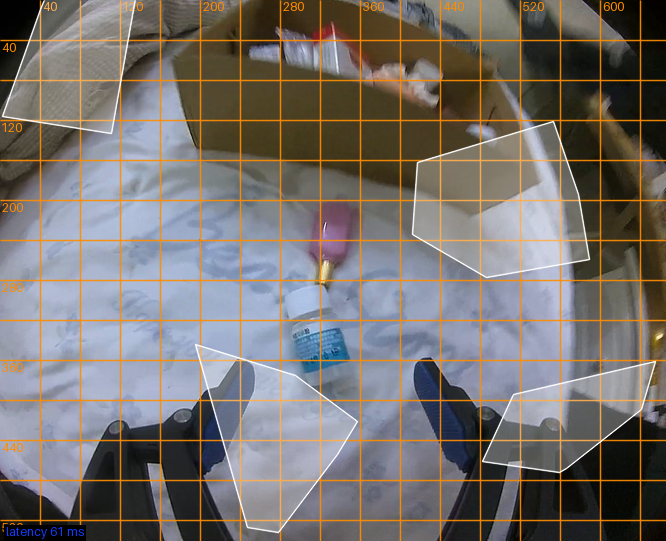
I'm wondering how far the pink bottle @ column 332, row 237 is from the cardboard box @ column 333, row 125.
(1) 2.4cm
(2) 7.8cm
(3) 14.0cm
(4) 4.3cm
(2) 7.8cm
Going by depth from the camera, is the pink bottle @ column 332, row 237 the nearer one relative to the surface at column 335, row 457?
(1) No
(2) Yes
(1) No
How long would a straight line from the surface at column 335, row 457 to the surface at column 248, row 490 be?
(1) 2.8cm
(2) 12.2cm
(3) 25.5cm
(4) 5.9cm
(4) 5.9cm
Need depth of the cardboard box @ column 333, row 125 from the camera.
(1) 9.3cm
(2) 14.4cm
(2) 14.4cm
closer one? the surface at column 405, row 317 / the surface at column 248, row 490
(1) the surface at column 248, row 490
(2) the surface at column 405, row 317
(1) the surface at column 248, row 490
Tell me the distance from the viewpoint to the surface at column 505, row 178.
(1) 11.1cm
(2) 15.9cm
(2) 15.9cm
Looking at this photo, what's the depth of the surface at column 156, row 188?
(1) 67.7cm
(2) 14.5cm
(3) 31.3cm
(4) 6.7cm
(2) 14.5cm
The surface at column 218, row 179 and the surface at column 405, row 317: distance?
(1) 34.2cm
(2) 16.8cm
(2) 16.8cm
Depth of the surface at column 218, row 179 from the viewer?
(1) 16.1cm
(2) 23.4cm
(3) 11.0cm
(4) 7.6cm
(1) 16.1cm
